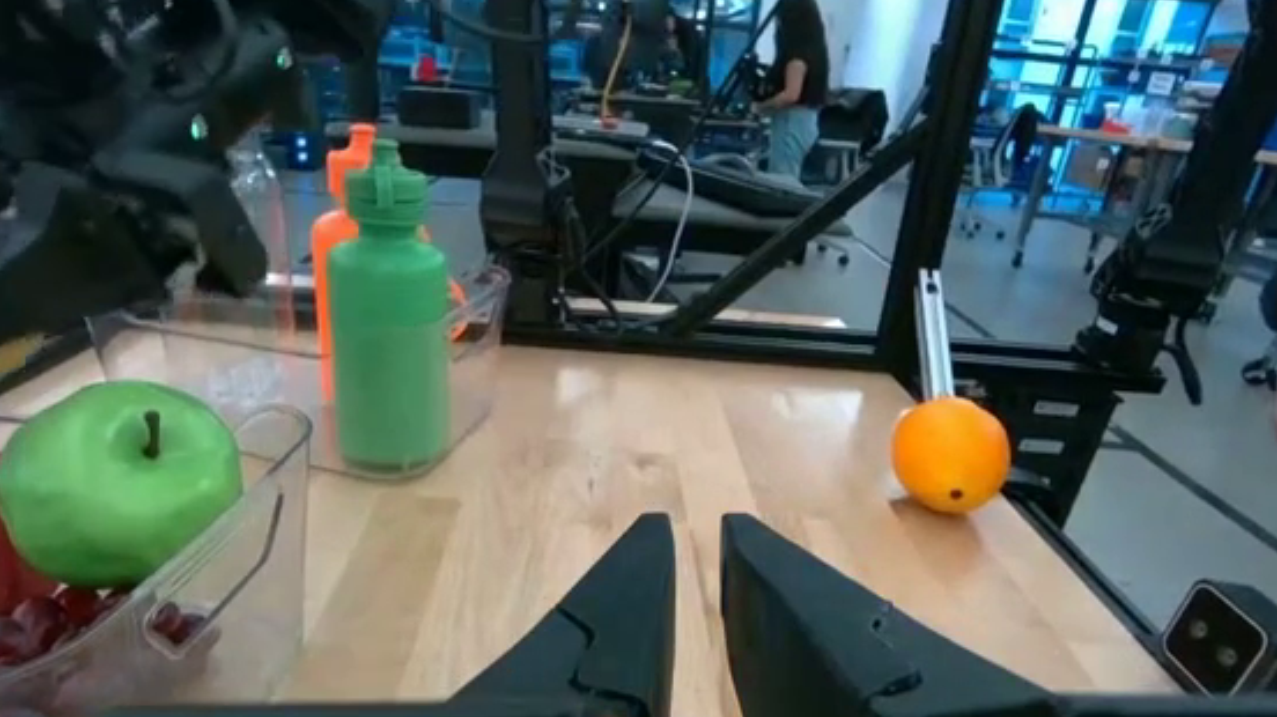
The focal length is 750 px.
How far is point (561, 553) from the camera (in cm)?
43.3
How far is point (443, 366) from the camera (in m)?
0.49
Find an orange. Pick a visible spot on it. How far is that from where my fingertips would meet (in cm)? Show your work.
Where the fingertips would meet: at (693, 539), depth ~ 11.0 cm
Orange: at (949, 445), depth ~ 49.1 cm
Ahead = object depth - fingertip depth = 49.1 - 11.0 = 38.1 cm
Right of the fingertips ~ 20.4 cm
Down from the fingertips ~ 0.5 cm
Distance = sqrt(ahead**2 + right**2 + down**2) = sqrt(38.1**2 + 20.4**2 + 0.5**2) = 43.2 cm
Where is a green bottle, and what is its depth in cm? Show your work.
Position in the image: (389, 269)
Opposite edges: (383, 139), (393, 470)
Size in pixels = sqrt((393 - 383)**2 + (470 - 139)**2) = 331 px
Actual size ~ 20.5 cm
Depth = focal length * actual size / size in pixels = 750 * 20.5 / 331 = 46.5 cm
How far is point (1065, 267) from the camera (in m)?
5.00
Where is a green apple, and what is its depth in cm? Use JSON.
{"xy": [121, 466], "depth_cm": 27.2}
